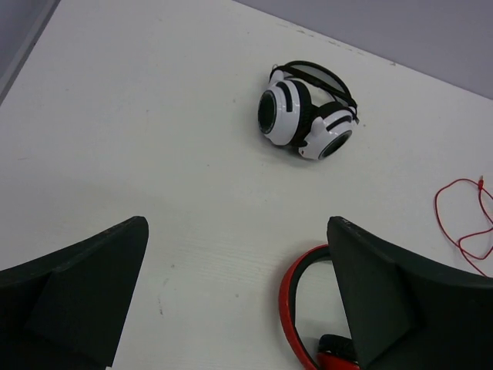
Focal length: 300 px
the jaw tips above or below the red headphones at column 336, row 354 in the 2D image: above
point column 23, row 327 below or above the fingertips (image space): below
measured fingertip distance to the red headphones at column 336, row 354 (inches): 11.7
